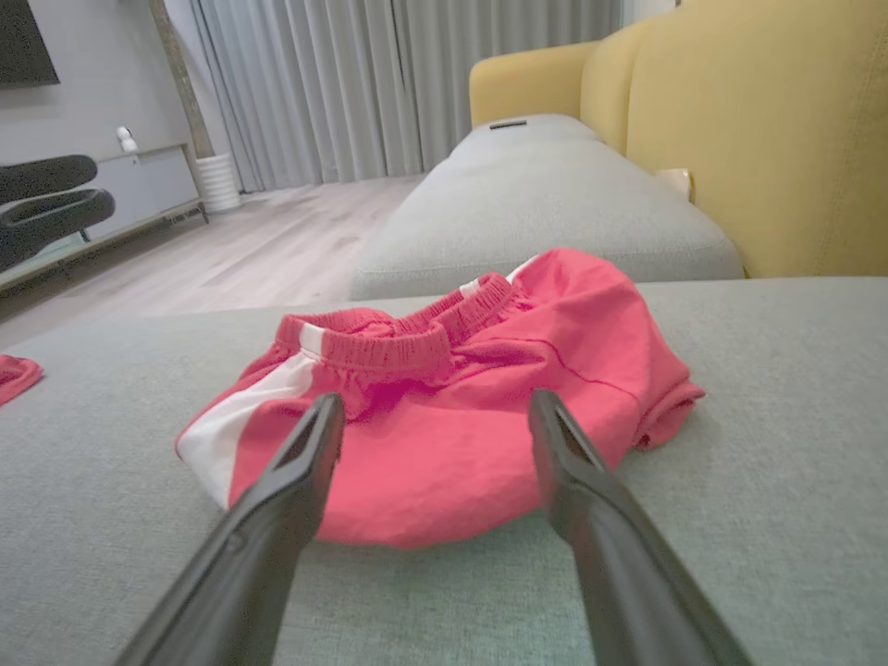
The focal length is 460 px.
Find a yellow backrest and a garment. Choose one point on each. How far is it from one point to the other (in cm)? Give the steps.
Yellow backrest: at (835, 129), depth ≈ 45.5 cm
Garment: at (474, 436), depth ≈ 18.9 cm
Gap across the image ≈ 49.3 cm
Depth gap = 45.5 − 18.9 = 26.6 cm
Distance = √(gap across the image² + depth gap²) = √(49.3² + 26.6²) = 56.0 cm
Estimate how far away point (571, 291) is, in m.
0.243
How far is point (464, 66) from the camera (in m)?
3.305
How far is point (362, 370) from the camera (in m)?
0.221
